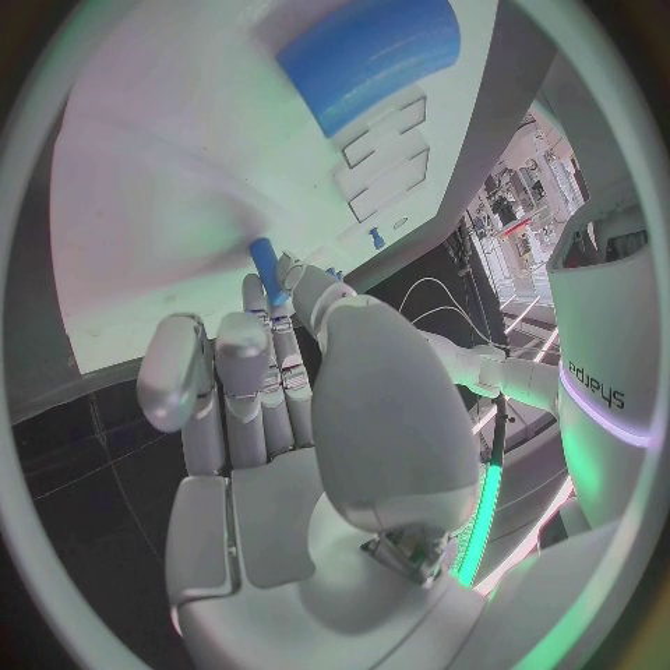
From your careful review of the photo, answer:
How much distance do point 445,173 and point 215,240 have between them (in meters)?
0.244

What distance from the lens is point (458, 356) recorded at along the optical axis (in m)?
0.384

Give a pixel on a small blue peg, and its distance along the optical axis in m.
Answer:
(267, 270), 0.121 m

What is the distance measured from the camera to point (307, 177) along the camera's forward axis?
105 millimetres

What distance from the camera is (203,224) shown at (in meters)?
0.089

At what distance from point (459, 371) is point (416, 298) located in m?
0.349

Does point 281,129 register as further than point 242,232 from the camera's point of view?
No

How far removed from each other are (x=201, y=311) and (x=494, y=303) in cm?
178.8

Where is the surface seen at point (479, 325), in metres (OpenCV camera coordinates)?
(0.592, -0.024, 0.592)

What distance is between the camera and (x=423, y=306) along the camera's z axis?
675mm

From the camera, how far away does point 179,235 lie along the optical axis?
8.4 centimetres

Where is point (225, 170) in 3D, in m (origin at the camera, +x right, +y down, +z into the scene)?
(-0.050, -0.064, 0.071)

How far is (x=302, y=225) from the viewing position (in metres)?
0.148

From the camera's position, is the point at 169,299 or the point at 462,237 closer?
the point at 169,299

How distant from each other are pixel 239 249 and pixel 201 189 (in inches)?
2.36

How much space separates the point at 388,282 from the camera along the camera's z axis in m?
0.711

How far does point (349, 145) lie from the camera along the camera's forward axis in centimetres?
8.5

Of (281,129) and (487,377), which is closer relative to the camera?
(281,129)
